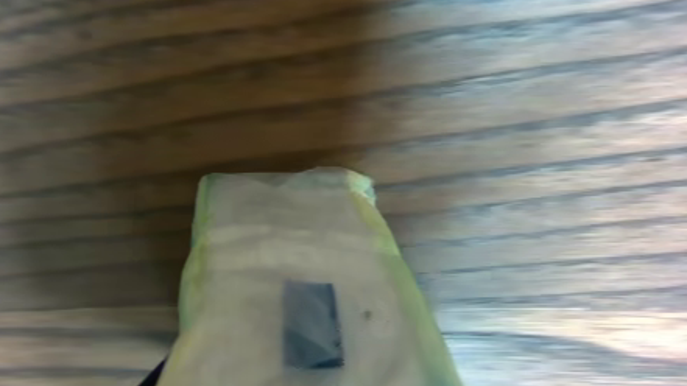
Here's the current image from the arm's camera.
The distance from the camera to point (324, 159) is 0.080 meters.
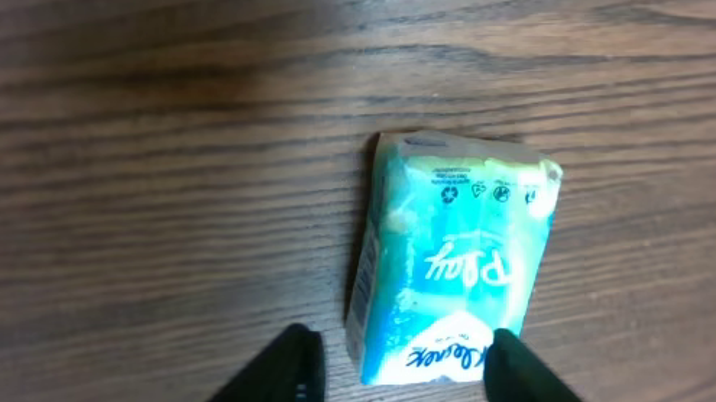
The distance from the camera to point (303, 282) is 0.158 meters.
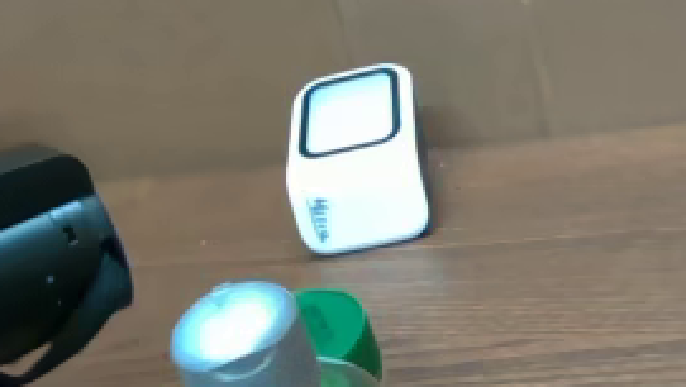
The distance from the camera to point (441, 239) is 0.536 meters.
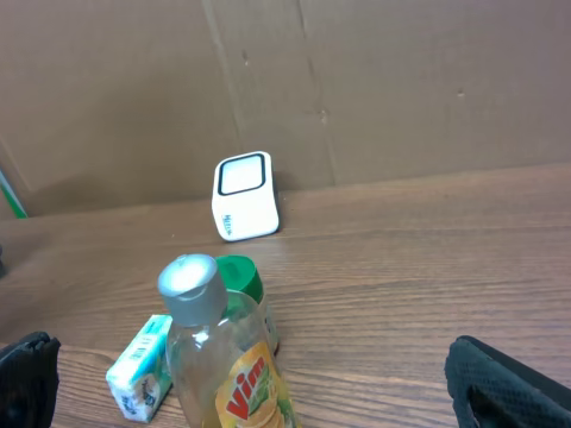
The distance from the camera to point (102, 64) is 0.670 meters.
